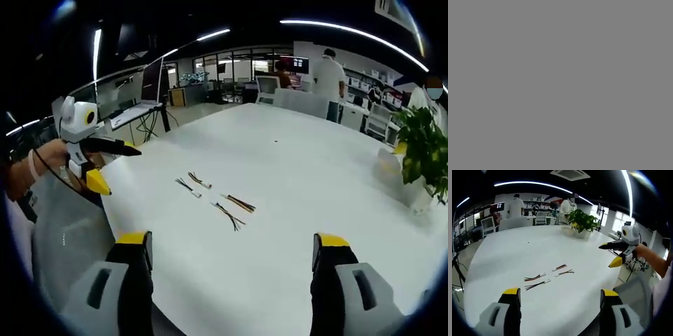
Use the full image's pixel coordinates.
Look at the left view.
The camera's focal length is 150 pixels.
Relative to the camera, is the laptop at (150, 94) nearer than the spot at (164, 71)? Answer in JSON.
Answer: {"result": true}
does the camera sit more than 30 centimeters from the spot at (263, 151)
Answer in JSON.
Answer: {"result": true}
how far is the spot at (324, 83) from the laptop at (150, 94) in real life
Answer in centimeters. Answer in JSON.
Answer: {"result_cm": 255.5}
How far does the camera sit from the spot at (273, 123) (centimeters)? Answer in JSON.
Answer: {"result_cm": 71.1}
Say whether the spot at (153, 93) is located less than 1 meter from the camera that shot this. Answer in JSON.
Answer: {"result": true}
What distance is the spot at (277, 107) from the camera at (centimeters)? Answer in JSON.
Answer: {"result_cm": 100.6}
